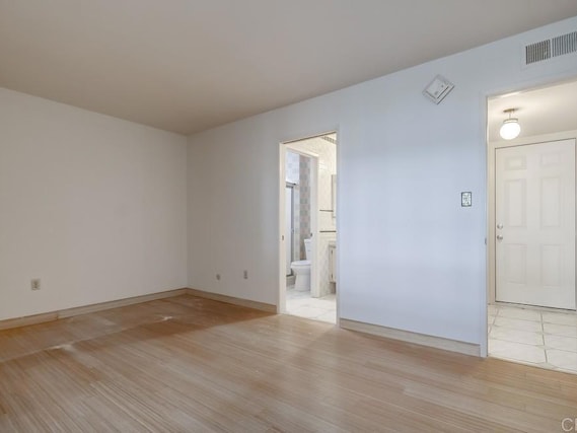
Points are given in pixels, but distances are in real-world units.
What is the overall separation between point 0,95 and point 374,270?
434cm

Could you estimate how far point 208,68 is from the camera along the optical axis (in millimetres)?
2955

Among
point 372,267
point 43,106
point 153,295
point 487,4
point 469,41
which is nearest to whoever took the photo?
point 487,4

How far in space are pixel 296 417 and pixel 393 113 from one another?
267 centimetres

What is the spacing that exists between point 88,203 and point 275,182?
2392 mm

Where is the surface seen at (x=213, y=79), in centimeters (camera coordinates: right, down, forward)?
(-75, -137, 318)

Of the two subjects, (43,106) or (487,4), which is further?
(43,106)

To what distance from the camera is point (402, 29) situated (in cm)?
232

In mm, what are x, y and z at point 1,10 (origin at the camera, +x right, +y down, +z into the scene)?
(-1938, -1393, 2197)

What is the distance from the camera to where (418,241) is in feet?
9.36

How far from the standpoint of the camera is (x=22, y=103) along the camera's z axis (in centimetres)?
360

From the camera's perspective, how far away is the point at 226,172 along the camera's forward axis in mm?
4588

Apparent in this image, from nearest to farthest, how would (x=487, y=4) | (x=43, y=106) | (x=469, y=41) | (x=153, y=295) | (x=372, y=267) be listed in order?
1. (x=487, y=4)
2. (x=469, y=41)
3. (x=372, y=267)
4. (x=43, y=106)
5. (x=153, y=295)

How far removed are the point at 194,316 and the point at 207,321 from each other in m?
0.30

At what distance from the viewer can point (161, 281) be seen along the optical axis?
483cm

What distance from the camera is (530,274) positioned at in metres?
4.20

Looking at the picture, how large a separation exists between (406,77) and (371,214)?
4.42ft

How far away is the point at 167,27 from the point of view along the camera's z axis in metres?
2.36

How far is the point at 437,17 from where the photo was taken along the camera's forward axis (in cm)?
217

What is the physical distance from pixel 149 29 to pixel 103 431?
2621mm

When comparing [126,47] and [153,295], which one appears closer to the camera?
[126,47]

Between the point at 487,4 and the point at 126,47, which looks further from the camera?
the point at 126,47

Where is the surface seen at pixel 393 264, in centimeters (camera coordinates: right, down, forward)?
(102, 46, 300)
